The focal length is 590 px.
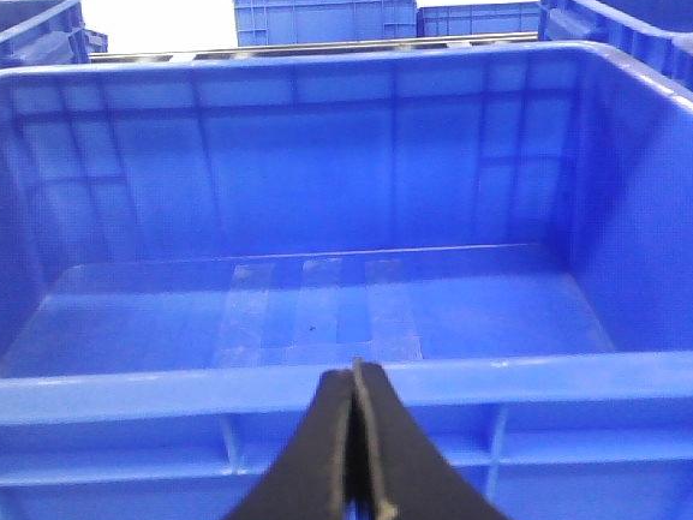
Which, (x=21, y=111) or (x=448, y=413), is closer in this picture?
(x=448, y=413)

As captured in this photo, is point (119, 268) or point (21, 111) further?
point (119, 268)

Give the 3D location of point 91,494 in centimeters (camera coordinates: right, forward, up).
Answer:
(-7.1, 16.6, -6.5)

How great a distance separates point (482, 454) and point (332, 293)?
28.0 cm

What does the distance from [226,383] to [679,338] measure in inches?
9.86

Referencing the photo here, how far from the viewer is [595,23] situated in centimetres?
48.4

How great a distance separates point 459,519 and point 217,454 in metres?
0.099

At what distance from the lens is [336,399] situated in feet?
0.323

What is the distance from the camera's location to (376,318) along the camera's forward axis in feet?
1.320

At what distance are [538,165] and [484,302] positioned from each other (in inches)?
4.28

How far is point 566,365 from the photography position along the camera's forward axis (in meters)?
0.141

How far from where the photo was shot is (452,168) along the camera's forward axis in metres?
0.428

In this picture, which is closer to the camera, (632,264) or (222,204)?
(632,264)

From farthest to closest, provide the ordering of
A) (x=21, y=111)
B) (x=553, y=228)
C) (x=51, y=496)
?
(x=553, y=228)
(x=21, y=111)
(x=51, y=496)

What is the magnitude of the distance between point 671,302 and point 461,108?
184 millimetres

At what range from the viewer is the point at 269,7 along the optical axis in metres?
1.140

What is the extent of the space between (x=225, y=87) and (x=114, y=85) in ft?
0.242

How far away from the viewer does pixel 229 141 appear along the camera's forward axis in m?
0.417

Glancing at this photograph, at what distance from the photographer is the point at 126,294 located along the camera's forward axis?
1.443ft

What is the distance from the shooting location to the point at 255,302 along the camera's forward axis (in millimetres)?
424

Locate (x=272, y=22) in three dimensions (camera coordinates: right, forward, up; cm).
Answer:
(-14.6, 115.0, 46.5)

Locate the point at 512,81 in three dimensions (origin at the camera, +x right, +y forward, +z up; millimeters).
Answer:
(112, 395, 120)

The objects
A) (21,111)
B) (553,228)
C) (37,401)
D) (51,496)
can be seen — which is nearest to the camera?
(37,401)
